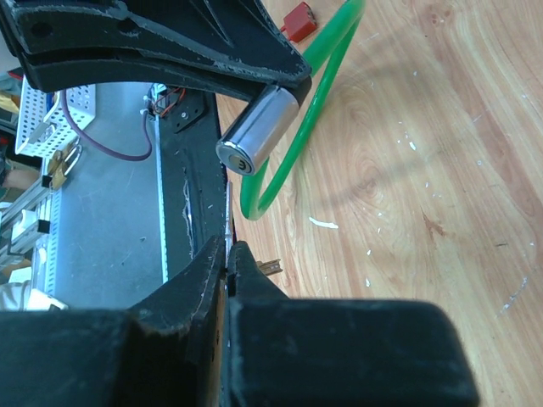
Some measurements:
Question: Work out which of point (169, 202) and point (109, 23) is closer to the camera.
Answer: point (109, 23)

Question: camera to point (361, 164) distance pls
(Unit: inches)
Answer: 13.9 inches

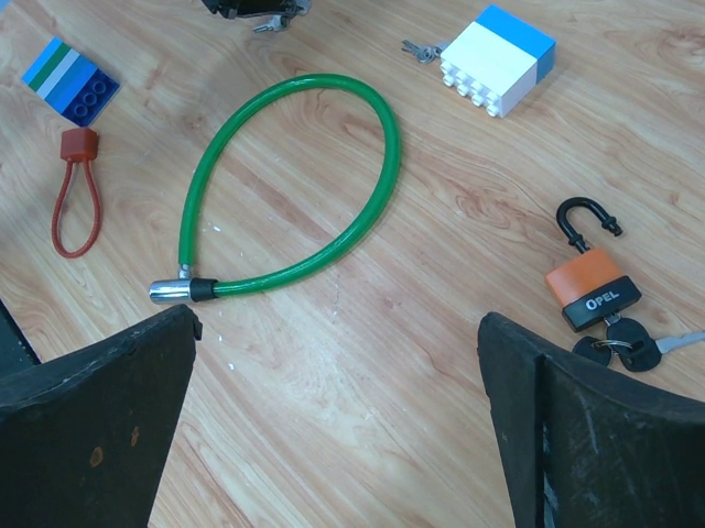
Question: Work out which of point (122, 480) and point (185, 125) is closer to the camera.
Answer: point (122, 480)

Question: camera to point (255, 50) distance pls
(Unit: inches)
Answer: 18.8 inches

